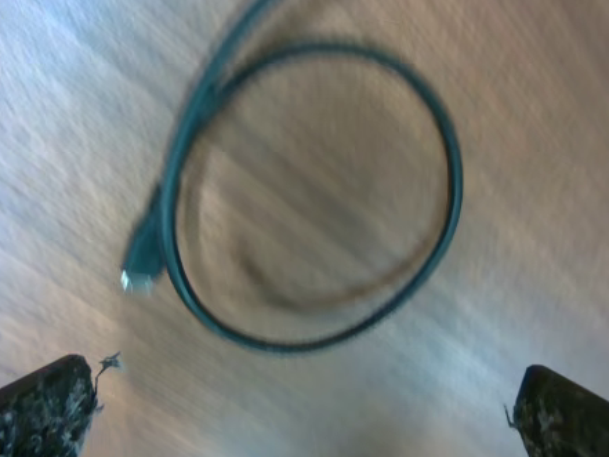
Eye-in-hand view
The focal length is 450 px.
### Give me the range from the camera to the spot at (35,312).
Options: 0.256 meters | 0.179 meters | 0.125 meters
0.179 meters

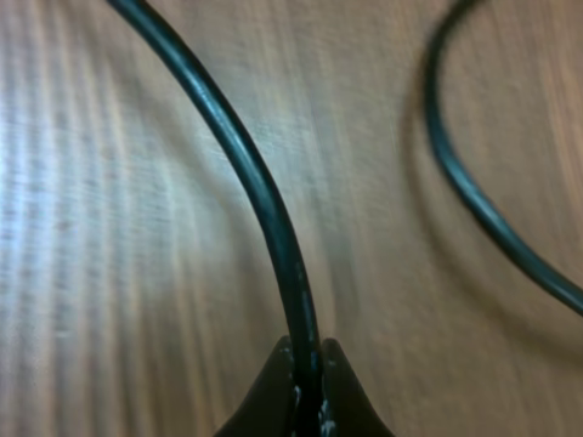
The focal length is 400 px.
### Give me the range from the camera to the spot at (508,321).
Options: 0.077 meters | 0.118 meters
0.118 meters

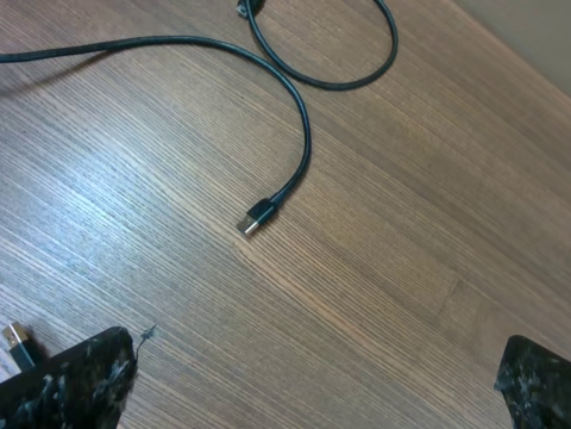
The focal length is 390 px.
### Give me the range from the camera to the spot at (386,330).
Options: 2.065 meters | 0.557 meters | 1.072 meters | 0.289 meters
0.289 meters

